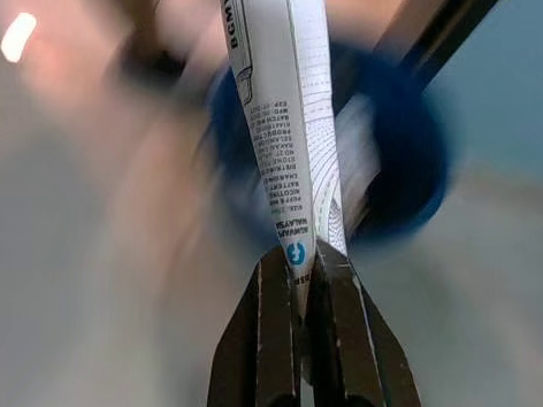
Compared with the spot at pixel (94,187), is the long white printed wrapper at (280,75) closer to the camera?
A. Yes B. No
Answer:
A
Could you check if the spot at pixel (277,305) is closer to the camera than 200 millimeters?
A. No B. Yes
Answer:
B
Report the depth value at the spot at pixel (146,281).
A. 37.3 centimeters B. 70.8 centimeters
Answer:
B
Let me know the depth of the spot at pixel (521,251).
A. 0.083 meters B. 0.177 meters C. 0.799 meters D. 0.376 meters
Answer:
C
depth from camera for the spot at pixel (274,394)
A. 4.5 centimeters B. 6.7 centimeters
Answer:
B
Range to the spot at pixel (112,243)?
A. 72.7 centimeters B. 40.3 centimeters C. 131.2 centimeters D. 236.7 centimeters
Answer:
A
